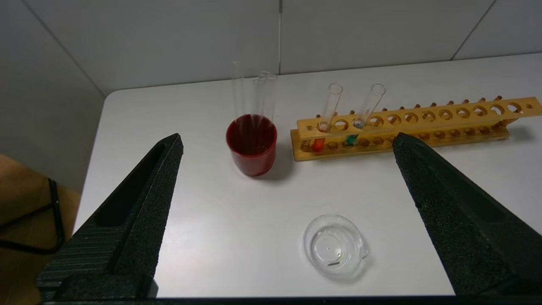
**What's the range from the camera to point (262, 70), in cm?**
about 60.9 cm

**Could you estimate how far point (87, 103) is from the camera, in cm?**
about 66.2 cm

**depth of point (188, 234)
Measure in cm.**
about 46.0 cm

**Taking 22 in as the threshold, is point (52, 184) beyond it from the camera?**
yep

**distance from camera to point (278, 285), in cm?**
about 41.8 cm

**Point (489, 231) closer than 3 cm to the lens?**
nope

